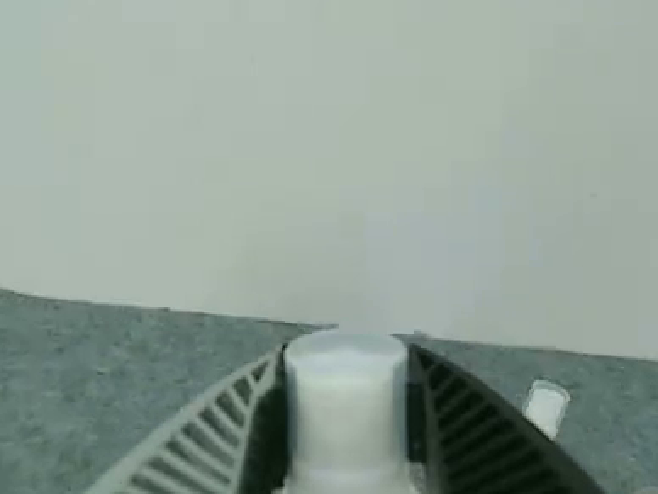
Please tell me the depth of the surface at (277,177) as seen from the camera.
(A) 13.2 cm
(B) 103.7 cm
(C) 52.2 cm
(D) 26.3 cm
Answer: C
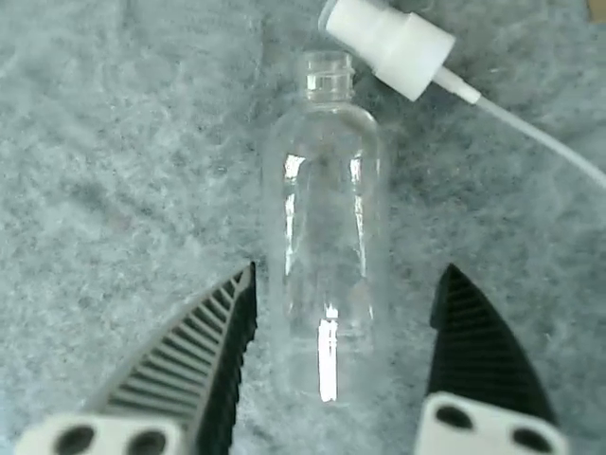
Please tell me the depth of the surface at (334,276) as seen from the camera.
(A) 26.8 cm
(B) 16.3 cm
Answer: B
